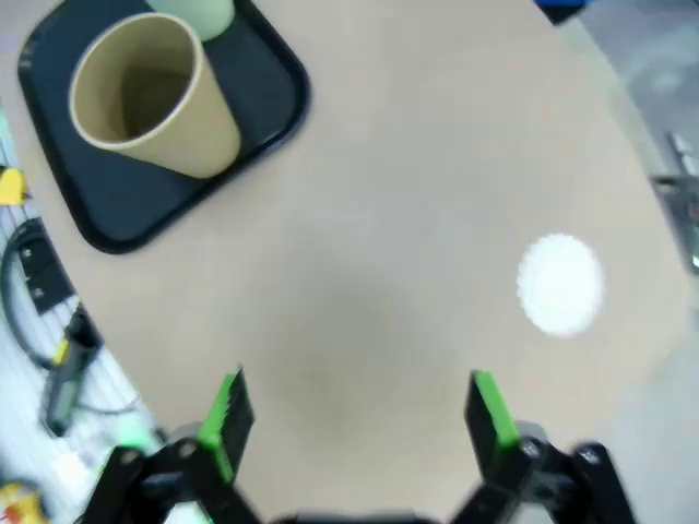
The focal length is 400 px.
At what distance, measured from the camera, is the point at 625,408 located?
0.379 m

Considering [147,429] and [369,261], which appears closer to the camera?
[369,261]

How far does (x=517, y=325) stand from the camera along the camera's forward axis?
0.362 meters

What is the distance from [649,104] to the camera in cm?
127.2

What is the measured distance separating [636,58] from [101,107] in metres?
1.980

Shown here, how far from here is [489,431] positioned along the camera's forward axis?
0.105 metres

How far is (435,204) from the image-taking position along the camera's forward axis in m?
0.351

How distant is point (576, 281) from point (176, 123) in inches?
14.95

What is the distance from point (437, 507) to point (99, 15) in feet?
2.152

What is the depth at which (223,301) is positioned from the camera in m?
0.344

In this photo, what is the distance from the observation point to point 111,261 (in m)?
0.334

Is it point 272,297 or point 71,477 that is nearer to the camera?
point 272,297

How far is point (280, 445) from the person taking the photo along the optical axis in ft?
1.156

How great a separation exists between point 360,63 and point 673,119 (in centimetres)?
182.4

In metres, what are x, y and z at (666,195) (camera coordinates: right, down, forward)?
(0.960, -0.243, 0.922)

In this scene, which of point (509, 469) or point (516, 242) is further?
point (516, 242)

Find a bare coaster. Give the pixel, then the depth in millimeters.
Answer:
(559, 282), 363 millimeters

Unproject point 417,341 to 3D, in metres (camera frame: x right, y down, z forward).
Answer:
(0.060, 0.060, 0.356)
